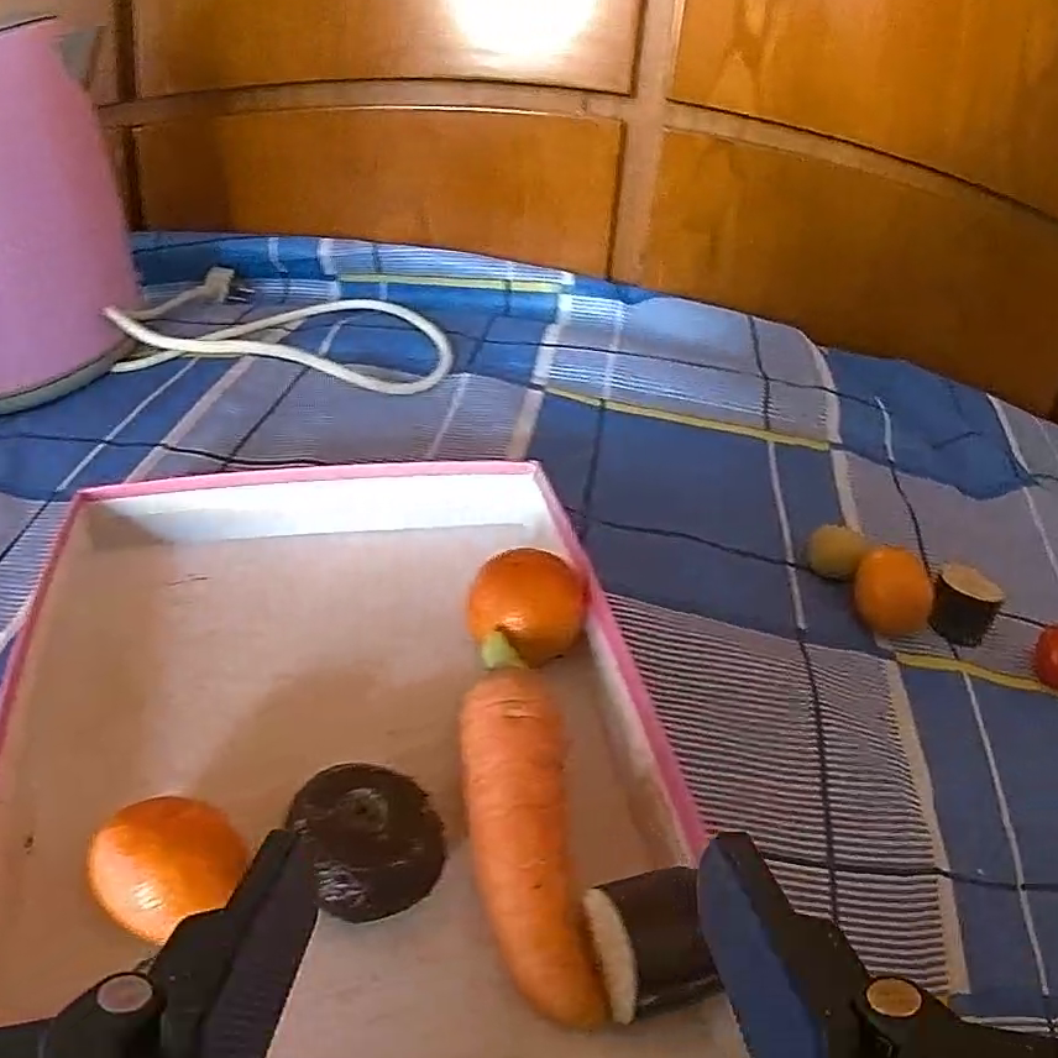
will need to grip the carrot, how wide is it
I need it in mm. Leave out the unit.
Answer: 24
